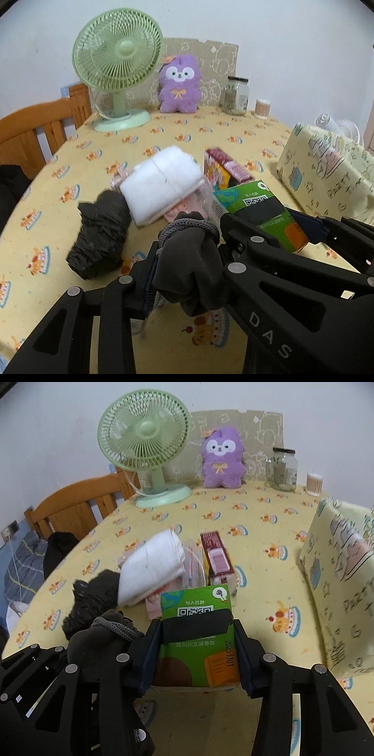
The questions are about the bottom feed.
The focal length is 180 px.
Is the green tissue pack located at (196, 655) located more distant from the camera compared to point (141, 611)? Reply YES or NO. NO.
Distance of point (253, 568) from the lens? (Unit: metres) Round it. 0.22
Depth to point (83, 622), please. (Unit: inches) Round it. 6
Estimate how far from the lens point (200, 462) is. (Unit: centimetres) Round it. 56
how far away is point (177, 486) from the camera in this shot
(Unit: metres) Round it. 0.51
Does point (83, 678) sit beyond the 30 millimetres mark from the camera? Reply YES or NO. YES.
